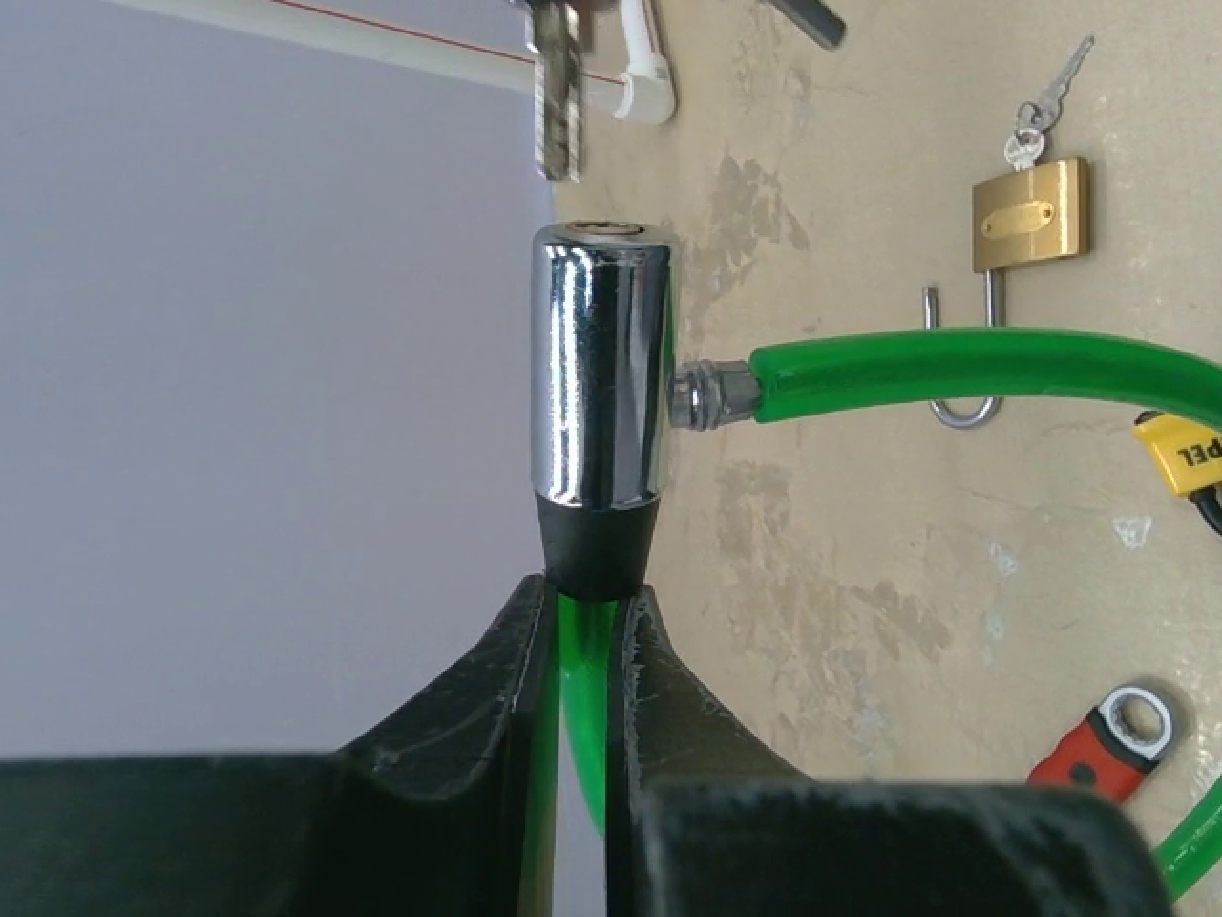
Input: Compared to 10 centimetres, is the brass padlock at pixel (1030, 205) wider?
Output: No.
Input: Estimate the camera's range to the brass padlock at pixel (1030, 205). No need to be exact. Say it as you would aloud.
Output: Thirty-nine centimetres.
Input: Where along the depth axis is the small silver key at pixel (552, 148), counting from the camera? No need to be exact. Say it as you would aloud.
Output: Twelve centimetres.
